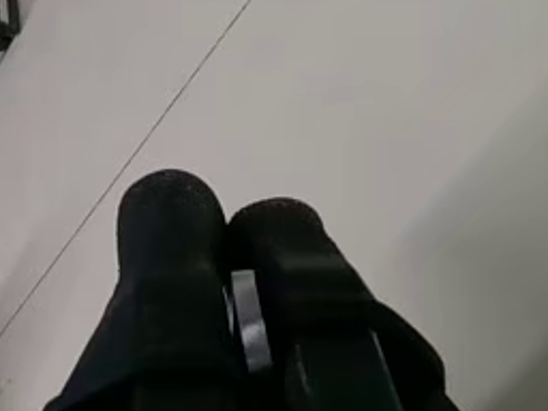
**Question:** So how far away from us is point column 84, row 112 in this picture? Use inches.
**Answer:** ~11.0 inches.

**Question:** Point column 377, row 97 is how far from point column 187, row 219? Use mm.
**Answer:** ~81 millimetres.

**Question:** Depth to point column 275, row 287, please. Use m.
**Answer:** ~0.078 metres.

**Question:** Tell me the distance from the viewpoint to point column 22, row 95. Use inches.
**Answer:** ~13.6 inches.

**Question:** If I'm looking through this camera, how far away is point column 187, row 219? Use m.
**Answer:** ~0.088 metres.

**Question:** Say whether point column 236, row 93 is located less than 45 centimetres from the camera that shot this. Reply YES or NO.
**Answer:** YES.

